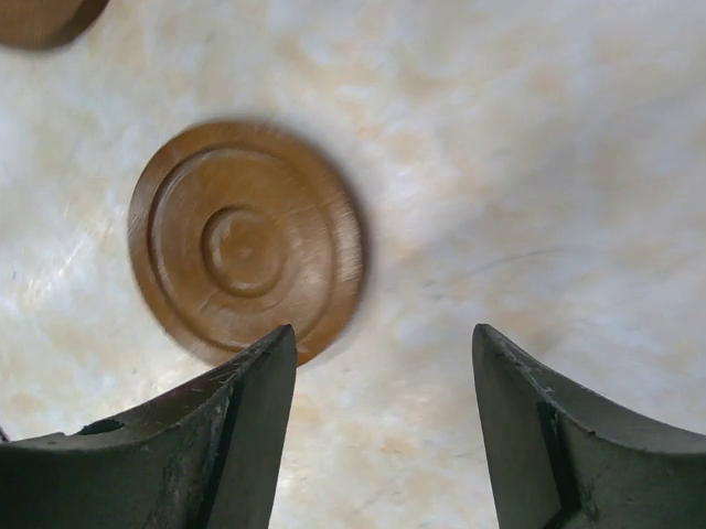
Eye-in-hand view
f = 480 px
pixel (654, 128) depth from viewpoint = 6 inches.
distance from camera to pixel (626, 29) = 6 inches.
extra depth of pixel (451, 95) over pixel (199, 391) = 3 inches.
dist pixel (654, 128) to pixel (241, 288) = 7 inches.
Distance (pixel (35, 283), pixel (626, 29)) = 12 inches.
sensor-to-pixel (120, 259) distance = 9 inches.
range pixel (451, 95) to pixel (199, 391) = 5 inches.
